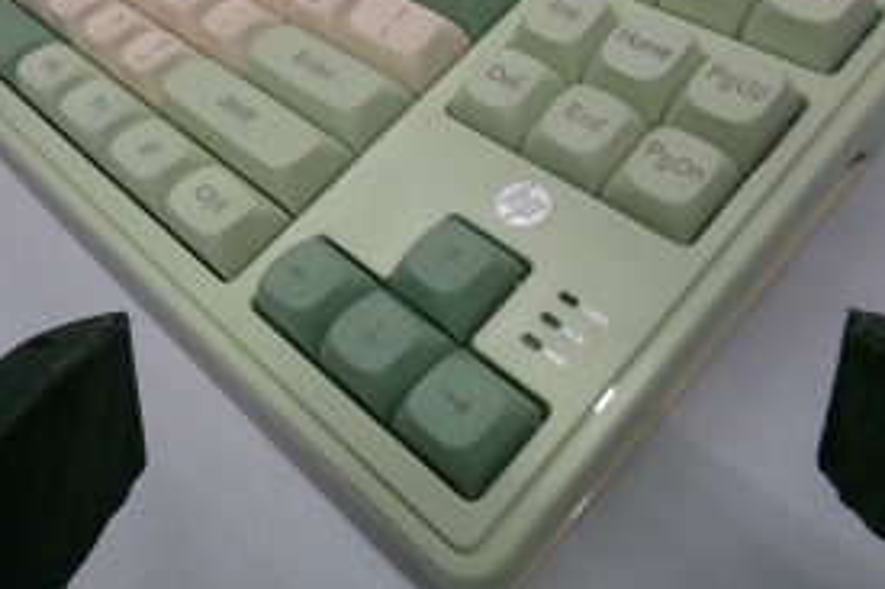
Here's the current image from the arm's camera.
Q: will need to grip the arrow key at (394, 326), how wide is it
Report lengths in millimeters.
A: ~17 millimeters
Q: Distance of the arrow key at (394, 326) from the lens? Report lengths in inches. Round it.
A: ~5 inches
